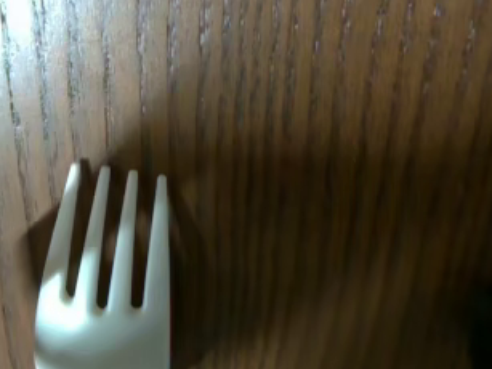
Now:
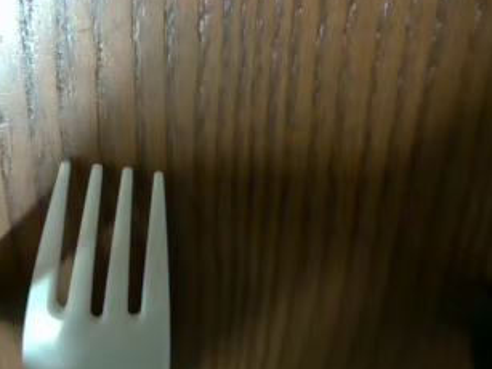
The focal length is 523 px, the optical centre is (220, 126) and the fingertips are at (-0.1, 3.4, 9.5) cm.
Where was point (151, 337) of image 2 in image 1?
[152, 332]
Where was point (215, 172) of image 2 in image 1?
[215, 175]
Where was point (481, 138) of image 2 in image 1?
[475, 155]
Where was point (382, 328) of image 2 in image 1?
[376, 328]
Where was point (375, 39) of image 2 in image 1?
[370, 54]
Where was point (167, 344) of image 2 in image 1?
[167, 339]
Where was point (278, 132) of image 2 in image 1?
[275, 140]
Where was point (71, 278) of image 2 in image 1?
[78, 273]
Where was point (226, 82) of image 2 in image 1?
[226, 92]
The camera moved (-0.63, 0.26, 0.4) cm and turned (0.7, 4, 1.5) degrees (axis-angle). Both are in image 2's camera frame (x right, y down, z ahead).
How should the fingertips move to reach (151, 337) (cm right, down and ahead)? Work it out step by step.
Same point in image 1: (152, 332)
Lens distortion: small
Corrected for the turn = (152, 332) rotated by (-0.7, -4, -1.5) degrees = (120, 344)
Disparity in x = 120 - 151 = -31 px
Pixels from centre = 120 - 220 = -100 px
Depth = (focal length * move right - pixels from centre * move ahead) / disparity = (523 * (-0.63) - (-100) * 0.4) / (-31) = (-329.49 - (-40)) / (-31) = -289.49 / (-31) = 9.3 cm
Right of the camera = (x - centre x) * depth / focal length = (151 - 220) * 9.3 / 523 = -1.2 cm
Down from the camera = (y - centre y) * depth / focal length = (337 - 126) * 9.3 / 523 = 3.8 cm
Offset = (right, down, depth) - fingertips = (-1.2, 3.8, 9.3) - (-0.1, 3.4, 9.5) = (-1.1, 0.4, -0.2) cm
Between the fingers? yes
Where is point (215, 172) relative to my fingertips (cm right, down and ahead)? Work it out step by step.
Same point in image 1: (215, 175)
Lens distortion: small
Corrected for the turn = (215, 175) rotated by (-0.7, -4, -1.5) degrees = (180, 182)
Disparity in x = 180 - 215 = -35 px
Pixels from centre = 180 - 220 = -40 px
Depth = (focal length * move right - pixels from centre * move ahead) / disparity = (523 * (-0.63) - (-40) * 0.4) / (-35) = (-329.49 - (-16)) / (-35) = -313.49 / (-35) = 9.0 cm
Right of the camera = (x - centre x) * depth / focal length = (215 - 220) * 9.0 / 523 = -0.1 cm
Down from the camera = (y - centre y) * depth / focal length = (172 - 126) * 9.0 / 523 = 0.8 cm
Offset = (right, down, depth) - fingertips = (-0.1, 0.8, 9.0) - (-0.1, 3.4, 9.5) = (0.0, -2.6, -0.5) cm
Between the fingers? no
